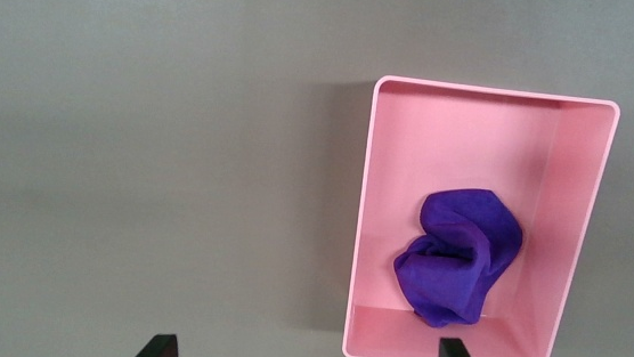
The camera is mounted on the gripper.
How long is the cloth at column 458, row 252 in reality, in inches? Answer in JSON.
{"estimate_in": 7.4}

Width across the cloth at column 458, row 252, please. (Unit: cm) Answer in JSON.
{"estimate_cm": 12.3}

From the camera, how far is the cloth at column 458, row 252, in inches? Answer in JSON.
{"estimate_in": 21.5}

